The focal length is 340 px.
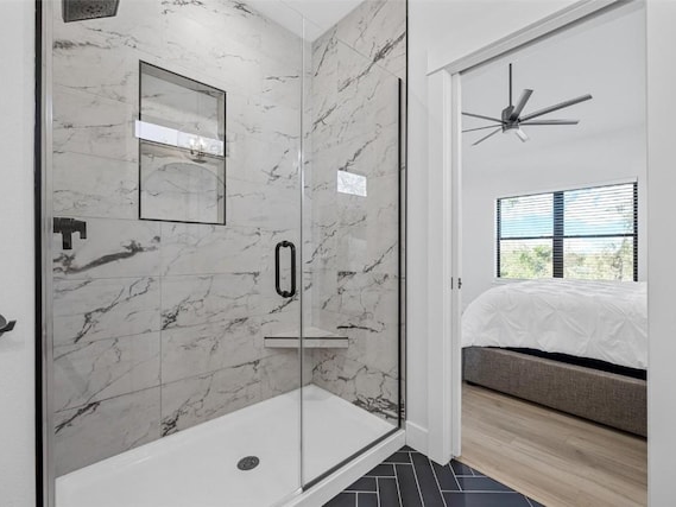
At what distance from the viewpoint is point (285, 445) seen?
192 centimetres

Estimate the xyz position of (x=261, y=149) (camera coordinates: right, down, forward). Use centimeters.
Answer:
(-51, -71, 235)

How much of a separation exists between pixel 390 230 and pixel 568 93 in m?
2.81

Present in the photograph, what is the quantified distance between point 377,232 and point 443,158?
0.58m

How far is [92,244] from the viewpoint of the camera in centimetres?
170

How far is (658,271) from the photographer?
3.76 ft

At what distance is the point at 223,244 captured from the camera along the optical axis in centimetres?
221

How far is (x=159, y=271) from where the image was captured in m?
1.95

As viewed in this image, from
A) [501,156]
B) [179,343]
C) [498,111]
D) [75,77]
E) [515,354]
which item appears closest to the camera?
[75,77]

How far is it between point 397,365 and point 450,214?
37.0 inches

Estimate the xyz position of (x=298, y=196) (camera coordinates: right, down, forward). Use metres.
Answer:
(-0.27, -0.39, 2.36)

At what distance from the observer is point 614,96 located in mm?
3414

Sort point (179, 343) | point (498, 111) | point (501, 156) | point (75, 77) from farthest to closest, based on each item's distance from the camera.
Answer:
point (501, 156) → point (498, 111) → point (179, 343) → point (75, 77)

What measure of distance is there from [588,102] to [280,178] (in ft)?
11.3

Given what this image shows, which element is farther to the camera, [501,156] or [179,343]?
[501,156]

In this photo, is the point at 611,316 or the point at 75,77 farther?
the point at 611,316

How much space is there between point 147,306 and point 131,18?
4.93 feet

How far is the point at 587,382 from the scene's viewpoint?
211 cm

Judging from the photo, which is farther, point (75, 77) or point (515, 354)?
point (515, 354)

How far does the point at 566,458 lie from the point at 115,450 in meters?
2.35

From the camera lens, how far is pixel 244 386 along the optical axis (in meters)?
2.30

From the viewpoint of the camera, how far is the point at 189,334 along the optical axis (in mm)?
2073

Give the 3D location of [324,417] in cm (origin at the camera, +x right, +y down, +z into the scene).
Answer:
(-8, 101, 212)
